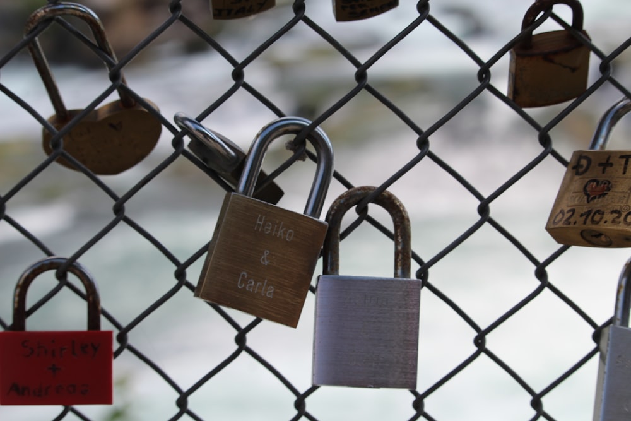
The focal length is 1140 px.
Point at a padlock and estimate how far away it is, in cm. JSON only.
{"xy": [268, 238], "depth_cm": 41.5}
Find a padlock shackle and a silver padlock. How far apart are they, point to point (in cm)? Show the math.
Padlock shackle: pixel (276, 133), depth ≈ 42.5 cm
Silver padlock: pixel (367, 310), depth ≈ 42.9 cm
Offset in the image plane ≈ 7.5 cm
Depth offset = 42.9 − 42.5 = 0.4 cm
Straight-line distance = √(offset in the image plane² + depth offset²) = √(7.5² + 0.4²) = 7.5 cm
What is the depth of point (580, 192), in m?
0.440
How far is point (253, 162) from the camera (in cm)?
42.2
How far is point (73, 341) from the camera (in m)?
0.438
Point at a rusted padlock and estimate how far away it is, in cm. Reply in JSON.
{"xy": [224, 158], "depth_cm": 42.4}
